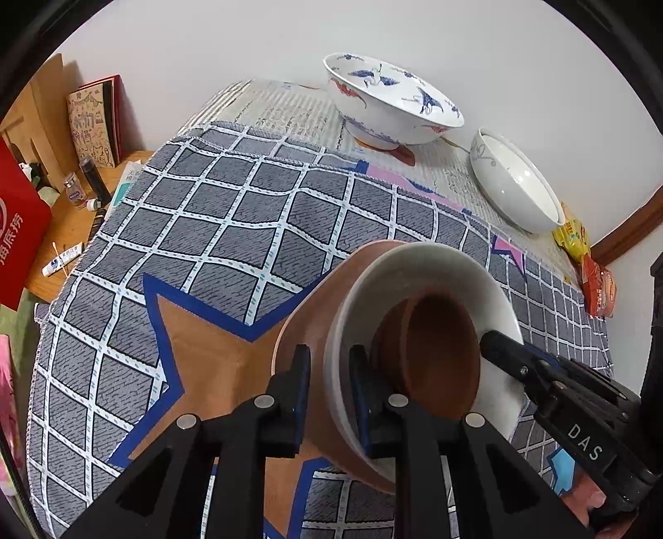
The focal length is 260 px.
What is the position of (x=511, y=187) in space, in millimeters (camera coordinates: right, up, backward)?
(226, 124, -236)

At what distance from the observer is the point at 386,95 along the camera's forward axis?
11.20 inches

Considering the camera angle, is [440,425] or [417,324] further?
[417,324]

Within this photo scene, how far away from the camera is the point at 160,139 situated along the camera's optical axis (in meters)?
0.39

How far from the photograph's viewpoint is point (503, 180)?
0.24m

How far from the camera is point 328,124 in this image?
26.9cm

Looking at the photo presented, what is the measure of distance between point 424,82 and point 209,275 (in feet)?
1.23

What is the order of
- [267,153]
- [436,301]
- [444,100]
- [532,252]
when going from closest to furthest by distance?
[436,301], [267,153], [444,100], [532,252]

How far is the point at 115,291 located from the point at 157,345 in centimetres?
4.6

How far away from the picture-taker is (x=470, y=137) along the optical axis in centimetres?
33.7

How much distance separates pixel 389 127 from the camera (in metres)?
0.21

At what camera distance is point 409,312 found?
0.10 meters

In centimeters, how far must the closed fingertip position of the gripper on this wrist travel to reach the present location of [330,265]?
7.2

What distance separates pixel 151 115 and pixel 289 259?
501 millimetres

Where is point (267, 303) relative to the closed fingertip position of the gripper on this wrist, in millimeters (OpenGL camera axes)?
(-35, 26, -19)

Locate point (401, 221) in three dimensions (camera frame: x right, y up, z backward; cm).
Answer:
(6.3, 5.6, -20.4)

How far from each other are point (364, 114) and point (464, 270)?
184mm

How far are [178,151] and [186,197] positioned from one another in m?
0.07

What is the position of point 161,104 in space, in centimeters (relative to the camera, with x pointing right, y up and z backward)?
(-32.0, 35.5, -31.4)

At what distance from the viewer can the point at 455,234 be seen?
0.22 m

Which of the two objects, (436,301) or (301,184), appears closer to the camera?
(436,301)

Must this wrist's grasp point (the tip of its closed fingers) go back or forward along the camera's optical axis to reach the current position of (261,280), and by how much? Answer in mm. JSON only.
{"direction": "forward", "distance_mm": 20}

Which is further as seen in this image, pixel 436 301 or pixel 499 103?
pixel 499 103

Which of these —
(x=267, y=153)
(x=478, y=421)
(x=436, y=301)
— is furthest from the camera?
(x=267, y=153)

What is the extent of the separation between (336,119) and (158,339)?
0.32 m

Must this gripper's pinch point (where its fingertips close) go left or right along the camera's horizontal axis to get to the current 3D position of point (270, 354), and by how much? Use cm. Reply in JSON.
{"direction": "left", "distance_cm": 3.3}

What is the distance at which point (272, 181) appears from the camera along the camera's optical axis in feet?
0.65
